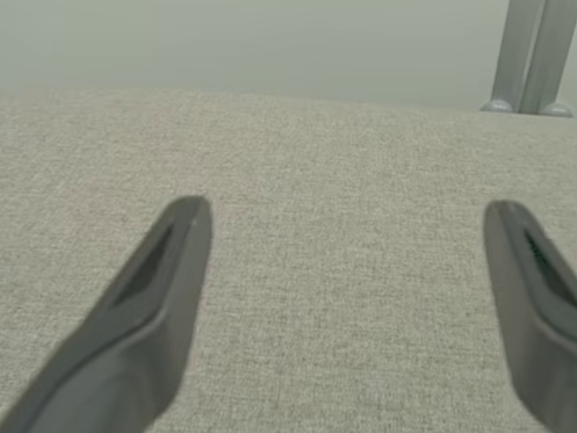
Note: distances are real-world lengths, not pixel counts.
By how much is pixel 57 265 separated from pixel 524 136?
0.28 metres

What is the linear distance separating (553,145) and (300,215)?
174 millimetres

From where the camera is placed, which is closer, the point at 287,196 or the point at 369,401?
the point at 369,401

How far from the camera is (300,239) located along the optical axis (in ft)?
1.00

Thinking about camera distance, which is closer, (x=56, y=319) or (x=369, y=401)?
(x=369, y=401)

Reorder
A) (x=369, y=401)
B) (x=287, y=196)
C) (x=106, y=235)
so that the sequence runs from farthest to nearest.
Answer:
(x=287, y=196)
(x=106, y=235)
(x=369, y=401)

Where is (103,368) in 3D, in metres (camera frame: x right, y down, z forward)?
(-0.021, 0.017, 0.077)

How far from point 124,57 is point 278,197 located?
1.635 feet

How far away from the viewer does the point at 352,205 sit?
12.91 inches

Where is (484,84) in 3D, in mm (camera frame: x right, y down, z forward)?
(226, -153, 747)

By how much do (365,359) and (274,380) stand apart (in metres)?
0.04

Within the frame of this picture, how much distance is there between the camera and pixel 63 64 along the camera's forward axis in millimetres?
776

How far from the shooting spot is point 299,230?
0.31 m

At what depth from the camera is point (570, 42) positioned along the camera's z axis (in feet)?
2.33

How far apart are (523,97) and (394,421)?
24.14 inches

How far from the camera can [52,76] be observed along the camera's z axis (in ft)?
2.58

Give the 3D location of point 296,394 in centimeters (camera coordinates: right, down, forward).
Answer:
(0.3, 6.2, 23.6)

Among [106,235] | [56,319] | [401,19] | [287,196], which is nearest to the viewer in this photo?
[56,319]

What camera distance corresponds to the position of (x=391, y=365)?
0.804 feet

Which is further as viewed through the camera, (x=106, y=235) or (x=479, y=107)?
(x=479, y=107)

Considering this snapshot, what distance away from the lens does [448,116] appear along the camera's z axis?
0.43 meters

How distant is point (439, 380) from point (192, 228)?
0.17 m

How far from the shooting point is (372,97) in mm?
766
